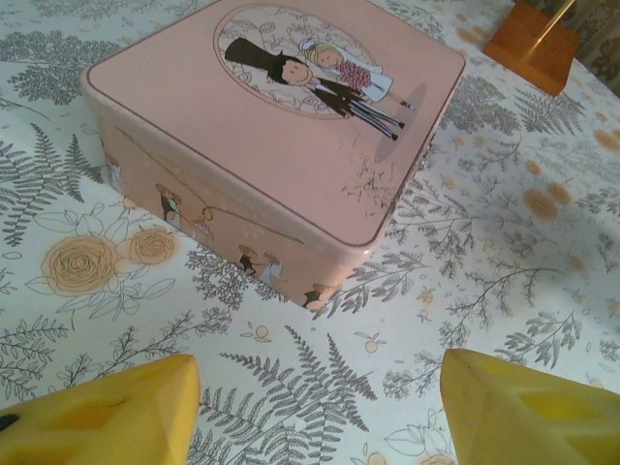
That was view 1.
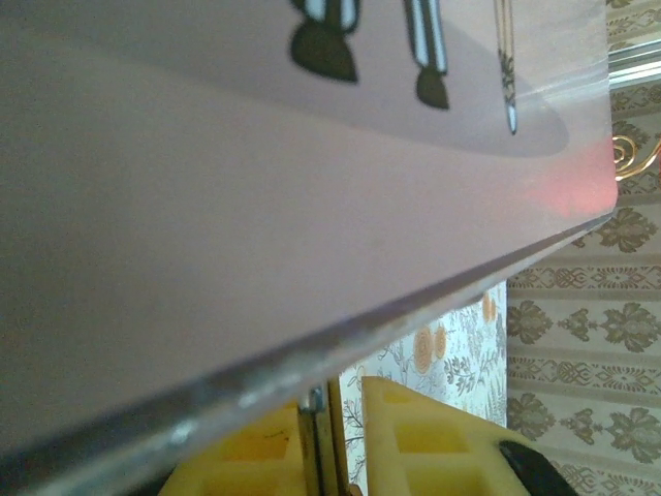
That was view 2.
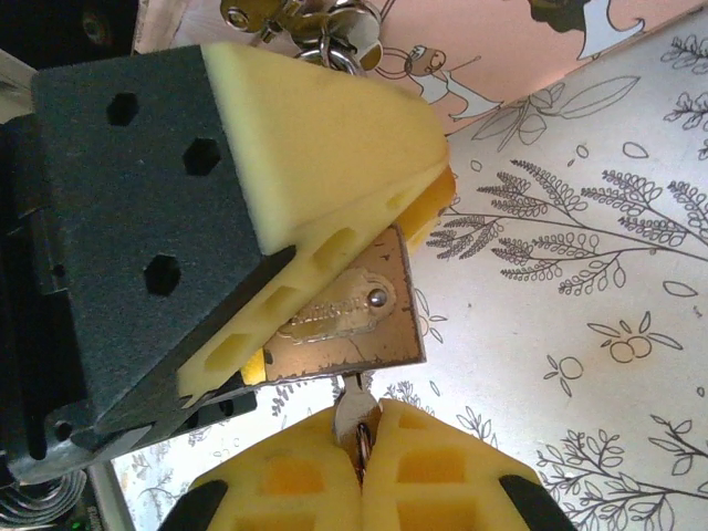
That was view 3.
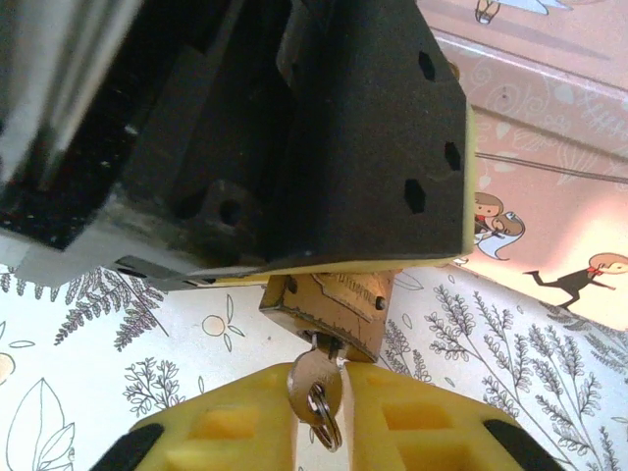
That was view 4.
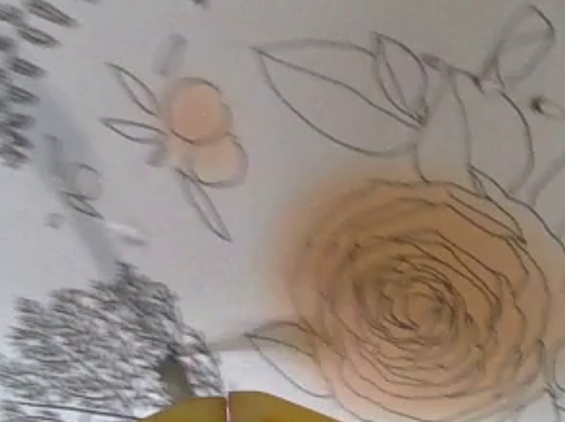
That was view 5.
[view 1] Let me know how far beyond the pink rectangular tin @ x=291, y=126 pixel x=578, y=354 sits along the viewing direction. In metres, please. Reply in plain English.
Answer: My estimate is 0.080 m.
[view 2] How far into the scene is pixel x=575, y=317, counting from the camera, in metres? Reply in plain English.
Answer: It's about 0.585 m away.
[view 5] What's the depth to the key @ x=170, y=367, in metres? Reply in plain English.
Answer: Around 0.130 m.
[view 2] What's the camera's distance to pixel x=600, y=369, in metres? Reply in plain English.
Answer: 0.554 m.
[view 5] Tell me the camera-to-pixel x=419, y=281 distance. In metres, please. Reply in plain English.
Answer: It's 0.113 m away.
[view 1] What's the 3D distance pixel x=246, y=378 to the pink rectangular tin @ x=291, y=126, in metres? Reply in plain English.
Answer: Around 0.147 m, point to point.
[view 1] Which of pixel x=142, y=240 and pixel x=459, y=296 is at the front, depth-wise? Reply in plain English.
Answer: That would be pixel x=142, y=240.
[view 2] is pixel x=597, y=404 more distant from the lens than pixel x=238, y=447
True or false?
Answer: True
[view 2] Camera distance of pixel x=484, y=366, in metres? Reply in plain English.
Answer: The camera is 0.466 m from pixel x=484, y=366.
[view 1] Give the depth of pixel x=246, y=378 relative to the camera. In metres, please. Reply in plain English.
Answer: About 0.218 m from the camera.
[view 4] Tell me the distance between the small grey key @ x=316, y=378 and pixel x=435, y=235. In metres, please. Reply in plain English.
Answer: Around 0.041 m, point to point.
